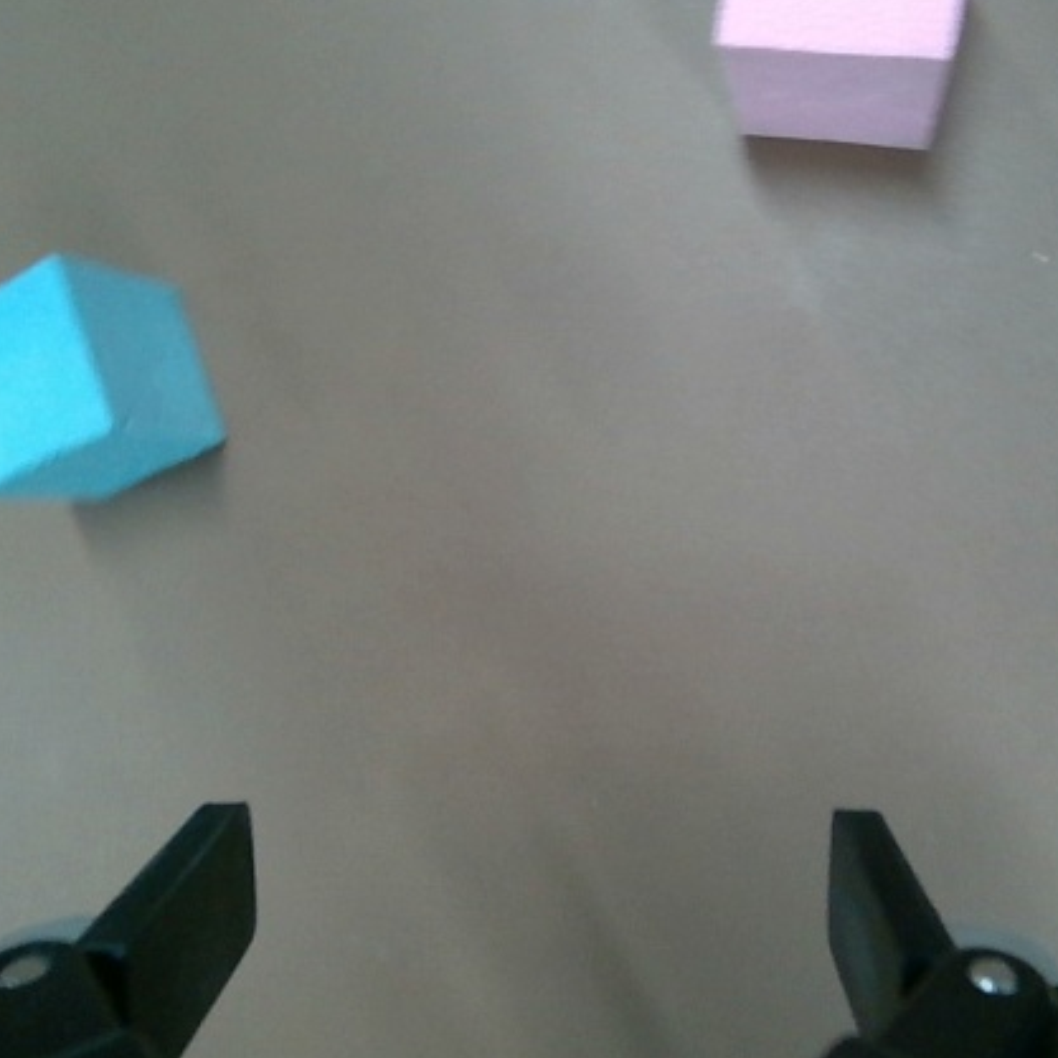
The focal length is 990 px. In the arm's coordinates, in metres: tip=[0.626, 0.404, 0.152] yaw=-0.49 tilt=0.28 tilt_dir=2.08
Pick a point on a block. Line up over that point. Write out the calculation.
Block: pixel (64, 379)
Going straight down, the gripper lands at: (694, 675)
Gap right in the picture ≈ -0.189 m
Gap up in the picture ≈ 0.097 m
Picture right, in the arm's axes = (cos(yaw), sin(yaw)) = (cos(-0.49), sin(-0.49)) = (0.882, -0.471)
Picture up, in the arm's axes = (-sin(yaw), cos(yaw)) = (0.471, 0.882)
Move = gap right · picture right + gap up · picture up = -0.189 · (0.882, -0.471) + 0.097 · (0.471, 0.882) = (-0.121, 0.175) m
Goal = tip + move = (0.626, 0.404) + (-0.121, 0.175) = (0.505, 0.579) m
Length of the move = √((-0.121)² + 0.175²) = 0.213 m
Already lined up (within 0.02 m)? 0.213 ≥ 0.02, so no
